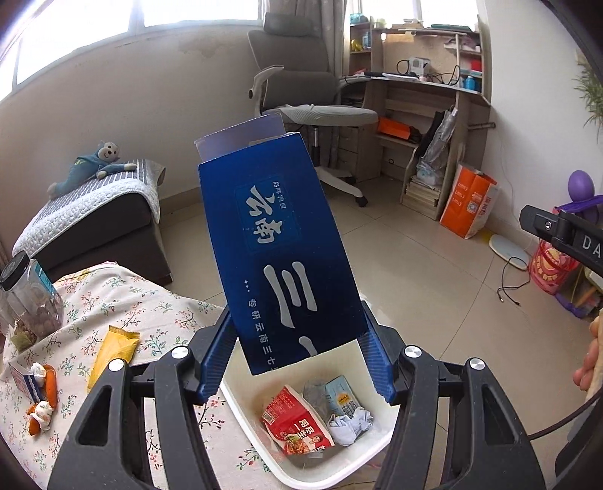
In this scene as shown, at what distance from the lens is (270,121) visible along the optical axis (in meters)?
0.109

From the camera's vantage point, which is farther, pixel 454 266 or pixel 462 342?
pixel 454 266

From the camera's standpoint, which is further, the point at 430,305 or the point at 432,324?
the point at 430,305

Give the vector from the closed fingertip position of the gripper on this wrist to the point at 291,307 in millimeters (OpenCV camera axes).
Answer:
(-2, -11, -37)

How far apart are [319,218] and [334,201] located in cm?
115.3

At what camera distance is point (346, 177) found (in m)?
1.404

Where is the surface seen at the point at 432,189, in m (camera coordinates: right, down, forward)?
(0.703, -0.310, 1.028)

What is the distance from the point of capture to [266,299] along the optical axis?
0.311 feet

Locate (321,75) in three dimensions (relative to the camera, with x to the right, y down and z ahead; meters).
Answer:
(0.138, -0.981, 1.039)

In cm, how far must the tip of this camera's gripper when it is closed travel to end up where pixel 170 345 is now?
24.7

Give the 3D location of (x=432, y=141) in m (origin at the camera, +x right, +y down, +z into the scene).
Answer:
(0.649, -0.519, 0.888)

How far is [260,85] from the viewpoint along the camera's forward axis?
922 millimetres

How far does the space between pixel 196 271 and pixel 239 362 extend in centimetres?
57.1

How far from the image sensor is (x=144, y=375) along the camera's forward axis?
0.063 meters

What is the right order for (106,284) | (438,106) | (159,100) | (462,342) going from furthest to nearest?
1. (438,106)
2. (159,100)
3. (462,342)
4. (106,284)

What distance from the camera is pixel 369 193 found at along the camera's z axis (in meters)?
1.320

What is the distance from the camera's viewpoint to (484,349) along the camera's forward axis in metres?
0.476

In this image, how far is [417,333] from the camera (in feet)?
1.857

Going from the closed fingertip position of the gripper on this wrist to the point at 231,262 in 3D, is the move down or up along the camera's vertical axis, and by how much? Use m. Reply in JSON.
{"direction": "up", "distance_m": 0.029}

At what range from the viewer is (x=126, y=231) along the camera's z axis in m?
0.536

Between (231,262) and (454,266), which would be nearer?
(231,262)

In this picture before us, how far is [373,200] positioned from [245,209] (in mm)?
1251

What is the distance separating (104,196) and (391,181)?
5.332 ft

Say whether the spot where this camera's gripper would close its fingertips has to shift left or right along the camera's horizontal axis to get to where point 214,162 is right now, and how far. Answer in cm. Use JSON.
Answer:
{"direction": "left", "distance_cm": 4.0}

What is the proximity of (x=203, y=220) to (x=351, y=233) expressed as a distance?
0.709 metres

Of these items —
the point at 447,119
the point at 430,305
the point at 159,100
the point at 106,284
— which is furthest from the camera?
the point at 159,100

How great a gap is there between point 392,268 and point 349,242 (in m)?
0.209
